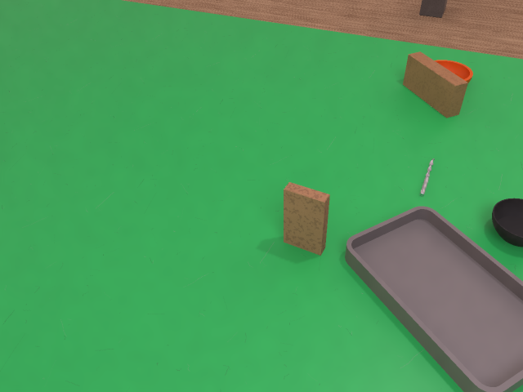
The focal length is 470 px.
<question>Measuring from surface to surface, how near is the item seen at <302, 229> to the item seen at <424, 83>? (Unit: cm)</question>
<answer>Around 30 cm</answer>
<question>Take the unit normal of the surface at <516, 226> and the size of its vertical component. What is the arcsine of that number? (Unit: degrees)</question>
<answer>Around 90 deg</answer>
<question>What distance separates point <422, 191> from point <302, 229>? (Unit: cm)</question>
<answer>Around 16 cm</answer>
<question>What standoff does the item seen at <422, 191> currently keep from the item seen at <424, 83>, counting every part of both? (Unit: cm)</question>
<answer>Around 10 cm</answer>
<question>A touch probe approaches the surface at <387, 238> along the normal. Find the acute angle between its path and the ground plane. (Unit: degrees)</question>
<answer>Around 89 deg</answer>
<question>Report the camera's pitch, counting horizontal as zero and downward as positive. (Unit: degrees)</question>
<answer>Around 42 deg</answer>
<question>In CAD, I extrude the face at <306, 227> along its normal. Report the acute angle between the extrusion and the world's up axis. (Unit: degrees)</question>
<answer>Around 90 deg</answer>
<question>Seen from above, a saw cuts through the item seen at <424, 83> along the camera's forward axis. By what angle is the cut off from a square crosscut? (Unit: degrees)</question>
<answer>Around 68 deg</answer>
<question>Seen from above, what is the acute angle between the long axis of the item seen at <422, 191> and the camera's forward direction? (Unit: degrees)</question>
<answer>Around 26 deg</answer>
